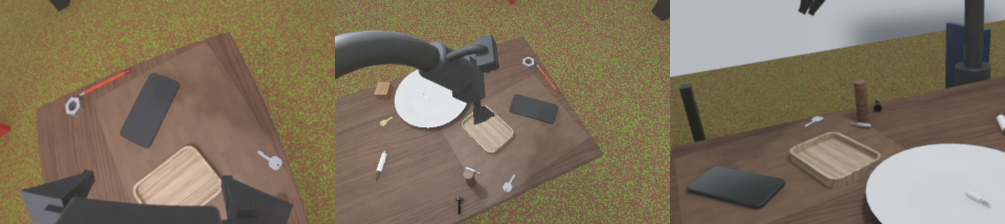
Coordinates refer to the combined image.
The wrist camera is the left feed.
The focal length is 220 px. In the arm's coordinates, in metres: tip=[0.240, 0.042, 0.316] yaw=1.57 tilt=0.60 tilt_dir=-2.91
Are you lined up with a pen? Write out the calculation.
Pen: at (105, 82)
Going straight down, the gripper lands at: (192, 179)
Error right in the image: about -0.194 m
Error up in the image: about 0.200 m
Image right, in the arm's axes = (cos(yaw), sin(yaw)) = (cos(1.57), sin(1.57)) = (0.001, 1.000)
Image up, in the arm's axes = (-sin(yaw), cos(yaw)) = (-1.000, 0.001)
Move = error right * image right + error up * image up = -0.194 * (0.001, 1.000) + 0.200 * (-1.000, 0.001) = (-0.200, -0.194) m
Goal = tip + move = (0.240, 0.042) + (-0.200, -0.194) = (0.040, -0.152) m
Distance to move = sqrt((-0.200)^2 + (-0.194)^2) = 0.279 m
Lined up (within 0.02 m)? 0.279 >= 0.02, so no
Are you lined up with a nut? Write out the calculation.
Nut: at (71, 106)
Going straight down, the gripper lands at: (192, 179)
Error right in the image: about -0.278 m
Error up in the image: about 0.146 m
Image right, in the arm's axes = (cos(yaw), sin(yaw)) = (cos(1.57), sin(1.57)) = (0.001, 1.000)
Image up, in the arm's axes = (-sin(yaw), cos(yaw)) = (-1.000, 0.001)
Move = error right * image right + error up * image up = -0.278 * (0.001, 1.000) + 0.146 * (-1.000, 0.001) = (-0.146, -0.278) m
Goal = tip + move = (0.240, 0.042) + (-0.146, -0.278) = (0.094, -0.236) m
Distance to move = sqrt((-0.146)^2 + (-0.278)^2) = 0.314 m
Lined up (within 0.02 m)? 0.314 >= 0.02, so no
